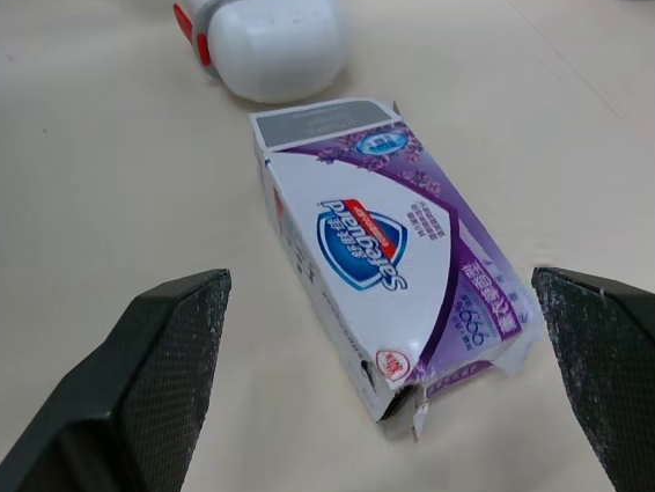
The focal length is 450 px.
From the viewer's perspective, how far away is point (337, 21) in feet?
0.72

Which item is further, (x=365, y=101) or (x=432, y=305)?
(x=365, y=101)

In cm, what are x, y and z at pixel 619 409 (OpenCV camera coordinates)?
(4.8, 2.7, 7.2)

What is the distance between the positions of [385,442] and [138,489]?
0.336 feet

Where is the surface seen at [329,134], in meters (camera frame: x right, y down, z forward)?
(0.001, -0.045, 0.184)

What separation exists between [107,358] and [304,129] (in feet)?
0.46

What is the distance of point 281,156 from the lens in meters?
0.18

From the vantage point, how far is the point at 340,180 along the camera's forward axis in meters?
0.17

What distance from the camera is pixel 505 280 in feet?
0.48

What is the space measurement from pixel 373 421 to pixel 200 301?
3.64 inches

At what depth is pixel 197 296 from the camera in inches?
3.33

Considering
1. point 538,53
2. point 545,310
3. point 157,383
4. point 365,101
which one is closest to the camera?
point 157,383

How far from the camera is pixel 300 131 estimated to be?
0.18m

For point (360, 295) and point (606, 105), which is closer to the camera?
point (360, 295)

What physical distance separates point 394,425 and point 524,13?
30.1 cm

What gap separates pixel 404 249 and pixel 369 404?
53mm

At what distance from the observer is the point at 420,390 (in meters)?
0.13

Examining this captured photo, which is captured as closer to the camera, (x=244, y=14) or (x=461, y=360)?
(x=461, y=360)

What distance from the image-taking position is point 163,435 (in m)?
0.07

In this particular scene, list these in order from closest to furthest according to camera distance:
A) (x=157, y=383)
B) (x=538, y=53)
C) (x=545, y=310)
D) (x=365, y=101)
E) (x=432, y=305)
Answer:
(x=157, y=383)
(x=545, y=310)
(x=432, y=305)
(x=365, y=101)
(x=538, y=53)

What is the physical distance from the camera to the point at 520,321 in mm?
138

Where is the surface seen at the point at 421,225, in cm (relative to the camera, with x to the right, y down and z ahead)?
(3.3, -0.7, 15.9)
